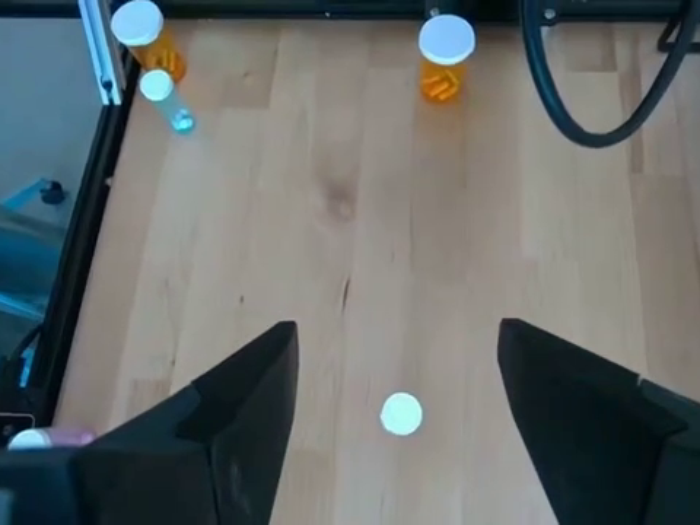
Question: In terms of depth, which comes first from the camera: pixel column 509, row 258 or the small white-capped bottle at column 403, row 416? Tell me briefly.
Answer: The small white-capped bottle at column 403, row 416, I think.

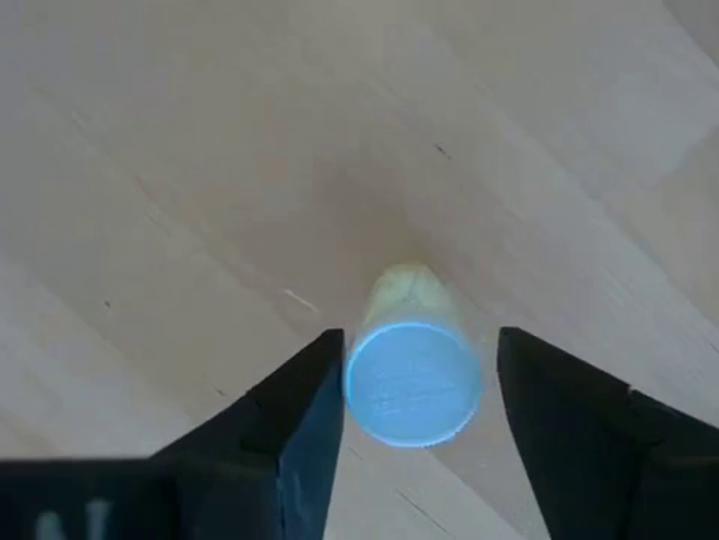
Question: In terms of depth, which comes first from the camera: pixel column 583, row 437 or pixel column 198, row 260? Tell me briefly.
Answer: Pixel column 583, row 437, I think.

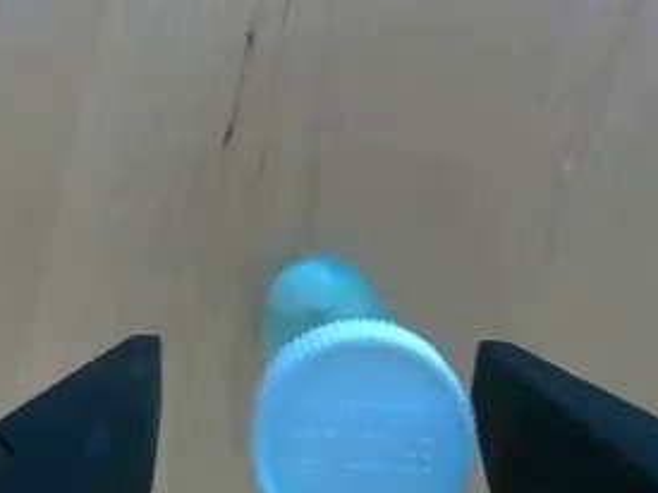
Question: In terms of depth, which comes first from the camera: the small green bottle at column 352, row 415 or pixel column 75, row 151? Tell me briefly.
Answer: The small green bottle at column 352, row 415, I think.

